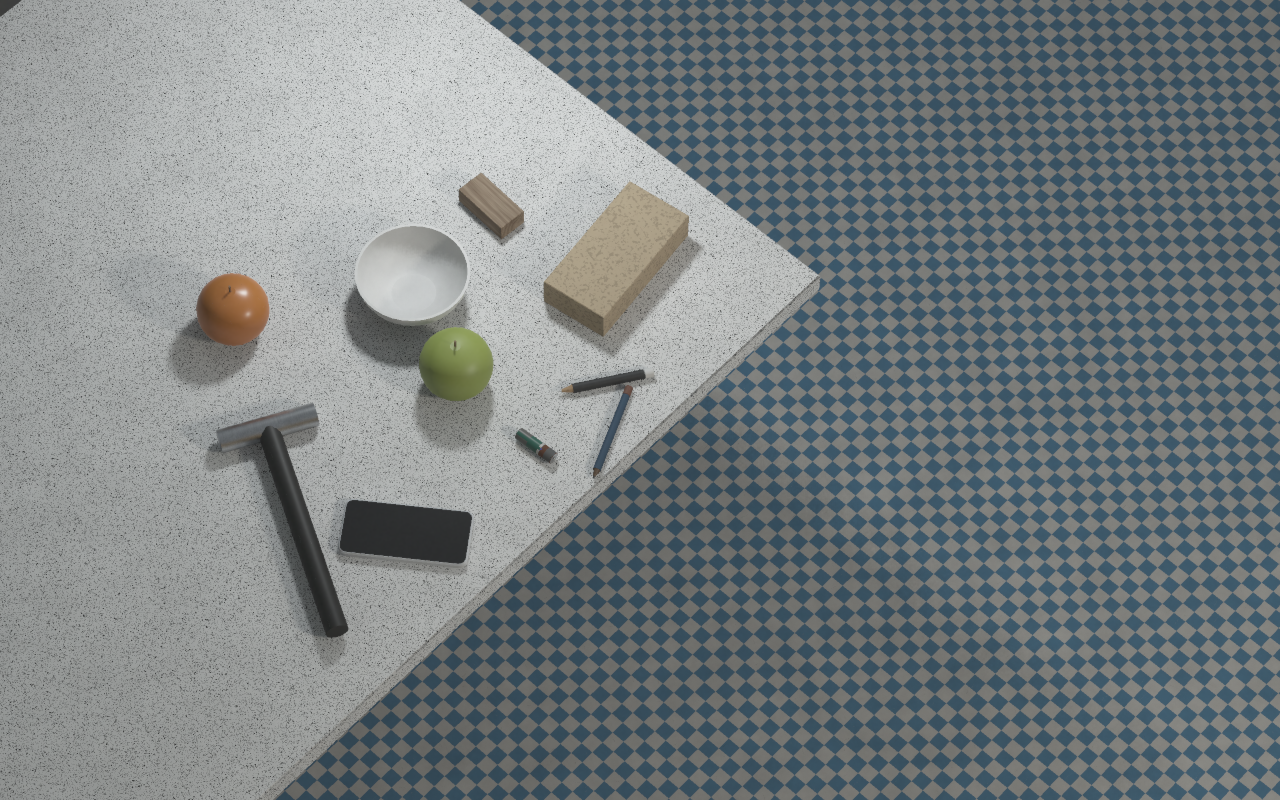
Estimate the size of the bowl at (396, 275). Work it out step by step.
True size ≈ 12.7 cm
Edges: (355, 275), (469, 275)
Size in pixels = 469 − 355 = 114 px
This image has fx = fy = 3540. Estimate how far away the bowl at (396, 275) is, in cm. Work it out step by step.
Distance from the camera = focal length × true size / size in pixels = 3540 × 12.7 / 114 = 394.4 cm
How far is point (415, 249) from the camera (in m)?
3.99
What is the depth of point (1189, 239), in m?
4.83
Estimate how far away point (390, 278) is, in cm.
398.6
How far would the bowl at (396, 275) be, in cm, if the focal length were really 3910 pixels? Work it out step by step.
Distance from the camera = focal length × true size / size in pixels = 3910 × 12.7 / 114 = 435.6 cm
